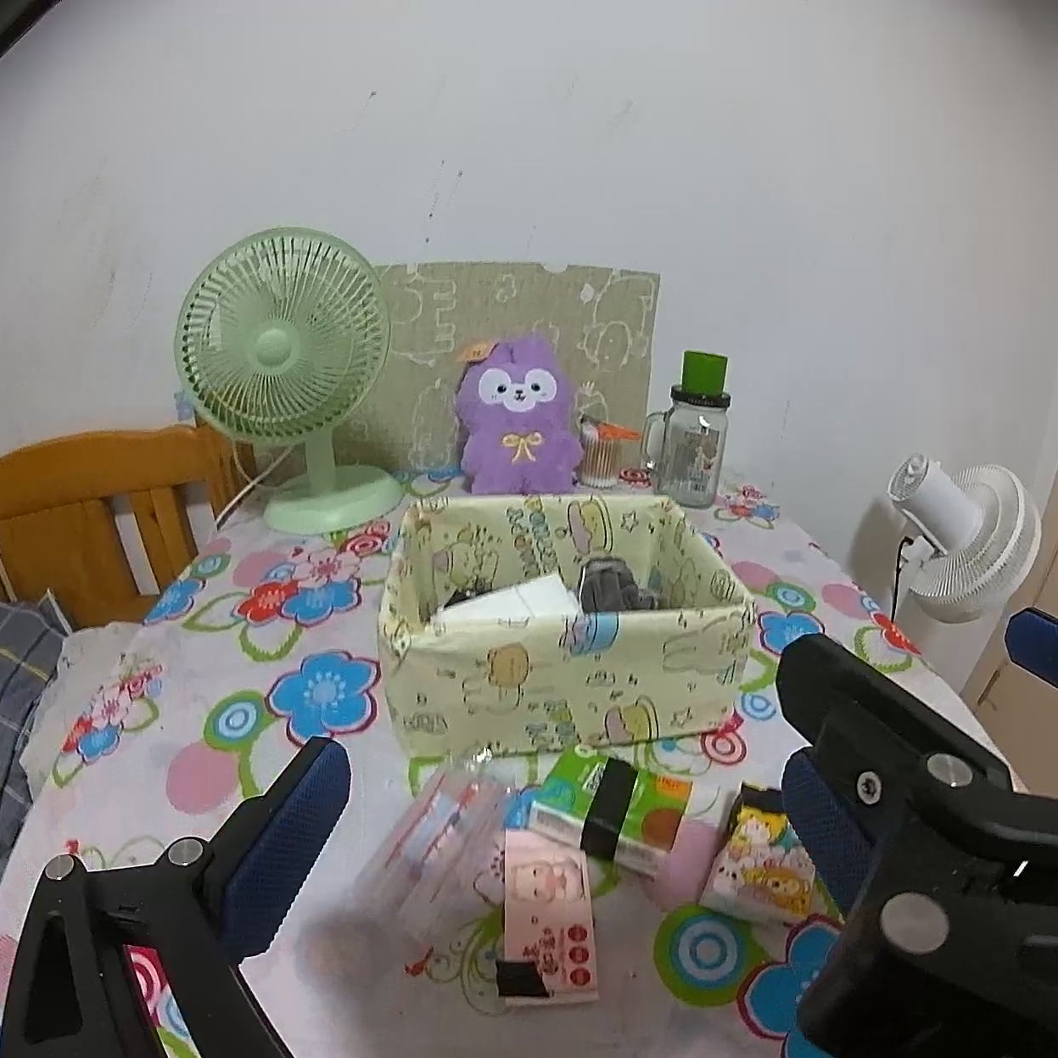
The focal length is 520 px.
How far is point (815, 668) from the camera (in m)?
0.087
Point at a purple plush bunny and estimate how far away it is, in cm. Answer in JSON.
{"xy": [522, 445], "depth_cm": 56.1}
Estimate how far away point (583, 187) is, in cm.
51.2
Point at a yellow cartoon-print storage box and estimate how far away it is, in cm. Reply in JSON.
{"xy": [545, 683], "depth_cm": 25.8}
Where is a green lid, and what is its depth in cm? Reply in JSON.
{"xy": [706, 369], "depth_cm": 53.7}
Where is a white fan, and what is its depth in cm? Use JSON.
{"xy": [979, 523], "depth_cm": 62.8}
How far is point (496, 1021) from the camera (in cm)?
16.5
